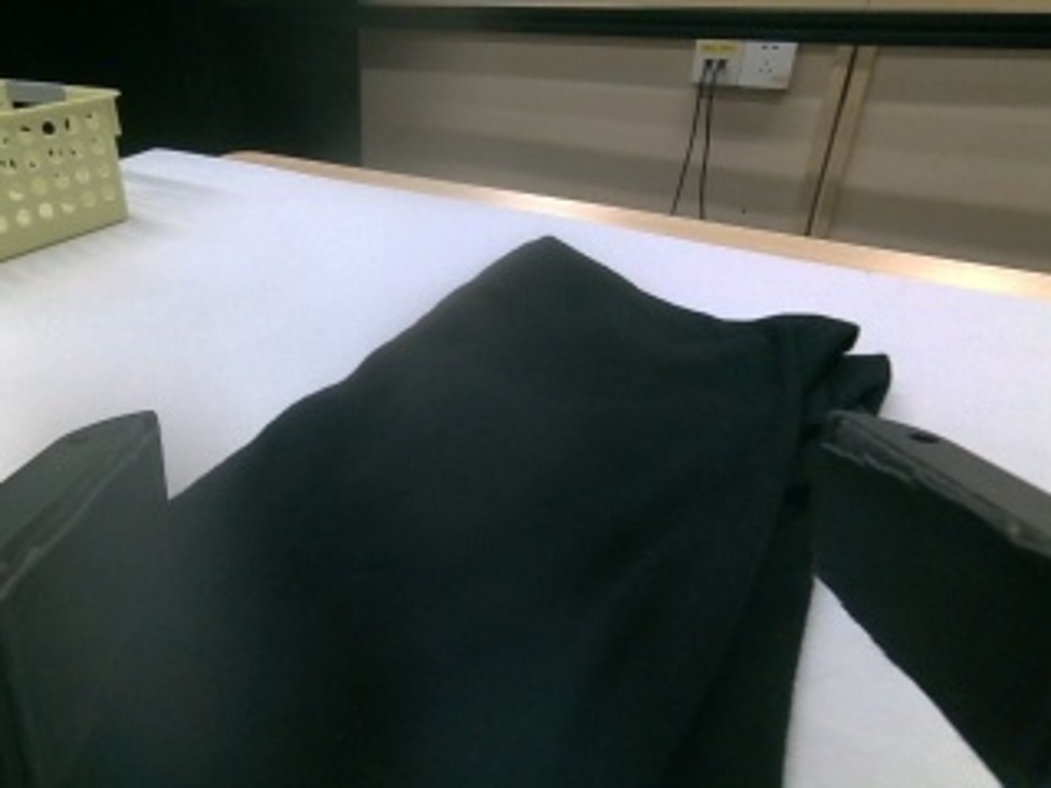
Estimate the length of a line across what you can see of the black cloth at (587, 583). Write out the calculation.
Actual size ≈ 17.9 cm
Endpoints: (201, 480), (800, 641)
Apparent size = sqrt((800 - 201)^2 + (641 - 480)^2) = 620 px
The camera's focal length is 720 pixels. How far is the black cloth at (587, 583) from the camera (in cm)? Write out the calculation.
Distance = focal length * actual size / apparent size = 720 * 17.9 / 620 = 20.8 cm
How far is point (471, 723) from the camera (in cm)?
16.2
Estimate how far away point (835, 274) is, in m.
0.371
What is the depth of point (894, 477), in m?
0.078
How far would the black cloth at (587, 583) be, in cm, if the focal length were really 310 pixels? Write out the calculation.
Distance = focal length * actual size / apparent size = 310 * 17.9 / 620 = 8.9 cm
